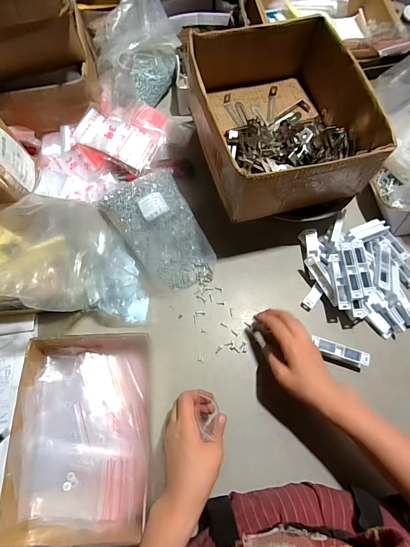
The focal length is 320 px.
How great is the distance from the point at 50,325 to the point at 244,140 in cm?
45.9

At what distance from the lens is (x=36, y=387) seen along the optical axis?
1.524ft

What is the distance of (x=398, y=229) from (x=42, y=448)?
2.252 ft

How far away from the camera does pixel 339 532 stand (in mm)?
339

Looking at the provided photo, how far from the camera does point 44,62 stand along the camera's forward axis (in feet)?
1.81

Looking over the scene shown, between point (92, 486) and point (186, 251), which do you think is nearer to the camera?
point (92, 486)

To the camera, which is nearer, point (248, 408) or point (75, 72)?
point (248, 408)

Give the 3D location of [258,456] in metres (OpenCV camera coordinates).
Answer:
(0.079, 0.271, 0.481)

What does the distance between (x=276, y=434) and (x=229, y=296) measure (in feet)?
0.75

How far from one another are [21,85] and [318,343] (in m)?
0.69

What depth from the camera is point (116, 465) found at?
43.4 centimetres

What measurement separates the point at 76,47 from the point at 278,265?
1.754 feet

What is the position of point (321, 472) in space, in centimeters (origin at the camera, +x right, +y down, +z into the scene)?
(16.7, 28.4, 46.4)

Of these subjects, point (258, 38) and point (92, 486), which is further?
point (258, 38)

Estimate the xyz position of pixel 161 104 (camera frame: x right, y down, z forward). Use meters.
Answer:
(-0.098, -0.385, 0.732)

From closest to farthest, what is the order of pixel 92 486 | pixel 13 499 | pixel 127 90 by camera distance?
1. pixel 13 499
2. pixel 92 486
3. pixel 127 90

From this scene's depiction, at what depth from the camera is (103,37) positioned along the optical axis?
64.1 cm

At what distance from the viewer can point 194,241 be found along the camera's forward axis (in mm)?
582

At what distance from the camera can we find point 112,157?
2.046 ft

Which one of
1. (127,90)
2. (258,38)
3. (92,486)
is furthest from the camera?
(127,90)

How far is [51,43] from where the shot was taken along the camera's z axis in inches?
20.74

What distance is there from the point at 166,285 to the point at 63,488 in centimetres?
32.2

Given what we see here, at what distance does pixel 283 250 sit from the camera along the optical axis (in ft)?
2.01
